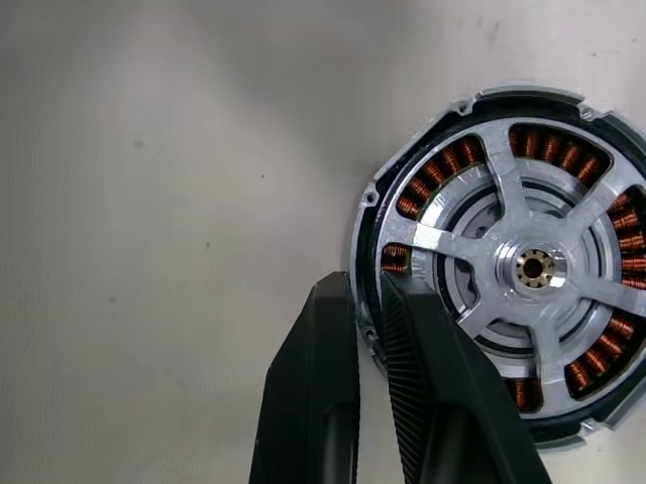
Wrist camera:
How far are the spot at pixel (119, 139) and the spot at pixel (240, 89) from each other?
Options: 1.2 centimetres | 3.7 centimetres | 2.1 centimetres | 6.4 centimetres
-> 3.7 centimetres
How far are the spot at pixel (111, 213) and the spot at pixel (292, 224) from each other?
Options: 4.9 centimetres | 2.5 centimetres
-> 4.9 centimetres
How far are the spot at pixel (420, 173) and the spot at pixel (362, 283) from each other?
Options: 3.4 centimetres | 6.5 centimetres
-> 3.4 centimetres
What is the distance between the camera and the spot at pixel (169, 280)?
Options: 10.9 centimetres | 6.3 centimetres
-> 10.9 centimetres
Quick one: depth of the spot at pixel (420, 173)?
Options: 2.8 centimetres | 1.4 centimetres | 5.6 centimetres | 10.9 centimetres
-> 10.9 centimetres
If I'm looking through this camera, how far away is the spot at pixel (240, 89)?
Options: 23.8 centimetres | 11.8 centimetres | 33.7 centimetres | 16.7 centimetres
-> 11.8 centimetres
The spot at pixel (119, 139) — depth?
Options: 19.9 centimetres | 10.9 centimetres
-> 10.9 centimetres
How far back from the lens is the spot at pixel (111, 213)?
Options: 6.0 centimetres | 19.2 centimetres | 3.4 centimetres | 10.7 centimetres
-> 10.7 centimetres
